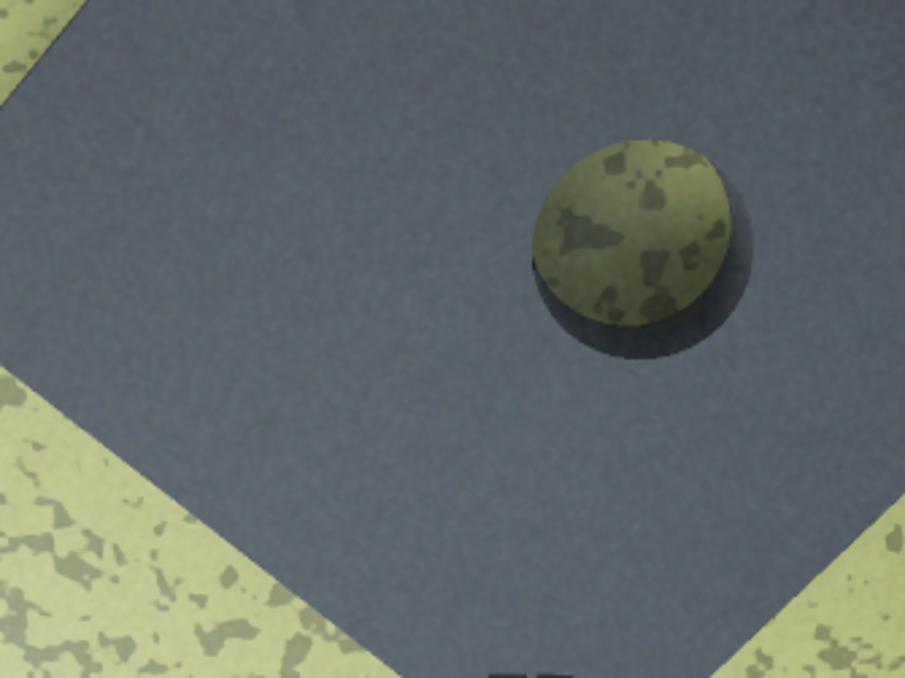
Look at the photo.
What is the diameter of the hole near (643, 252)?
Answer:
approximately 0.033 meters
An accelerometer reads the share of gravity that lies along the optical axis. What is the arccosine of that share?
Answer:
approximately 15°
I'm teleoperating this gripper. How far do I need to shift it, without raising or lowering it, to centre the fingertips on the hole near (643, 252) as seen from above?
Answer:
approximately 0.039 meters
